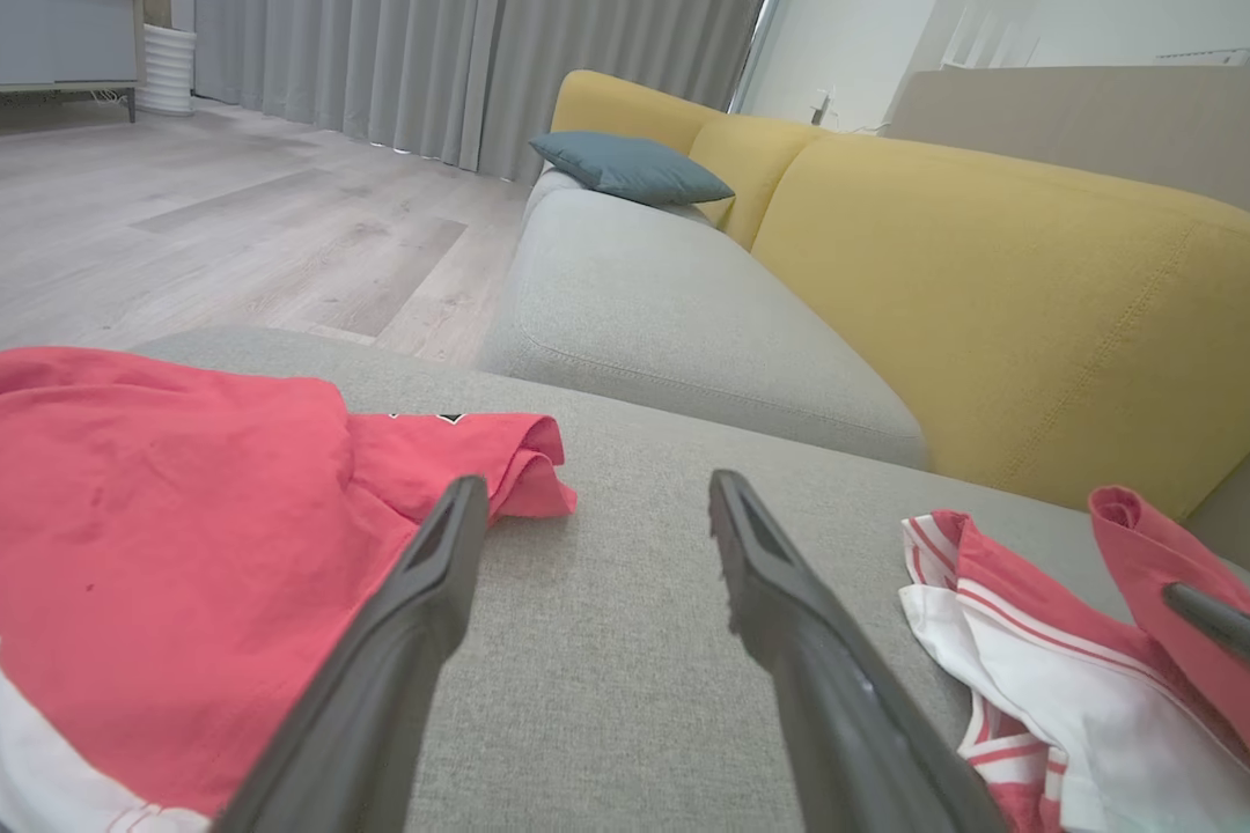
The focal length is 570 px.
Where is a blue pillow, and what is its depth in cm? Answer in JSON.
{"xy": [632, 169], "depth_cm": 157.3}
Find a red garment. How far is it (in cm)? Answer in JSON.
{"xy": [159, 513], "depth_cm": 21.2}
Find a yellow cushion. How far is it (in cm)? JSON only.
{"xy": [1085, 314], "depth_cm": 59.0}
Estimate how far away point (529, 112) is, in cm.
333.4
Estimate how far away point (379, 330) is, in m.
1.276
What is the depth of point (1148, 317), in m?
0.553
